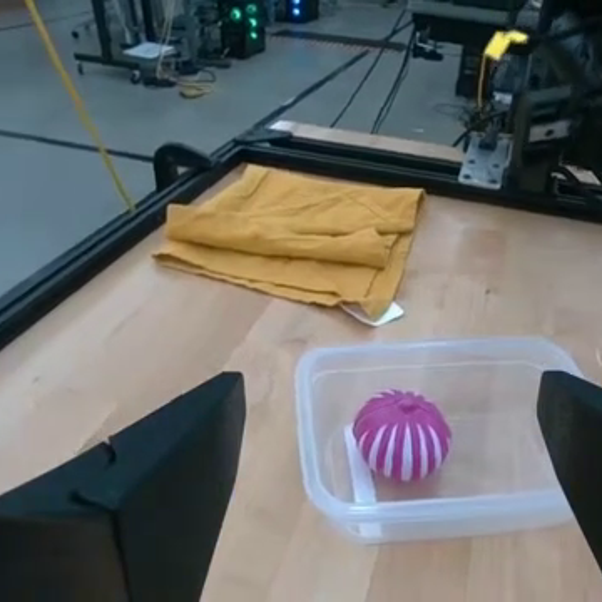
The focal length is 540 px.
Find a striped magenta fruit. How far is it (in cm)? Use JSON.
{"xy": [400, 425], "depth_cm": 30.5}
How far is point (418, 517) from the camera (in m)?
0.254
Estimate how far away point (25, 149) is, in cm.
294.4
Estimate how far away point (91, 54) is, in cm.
428.6
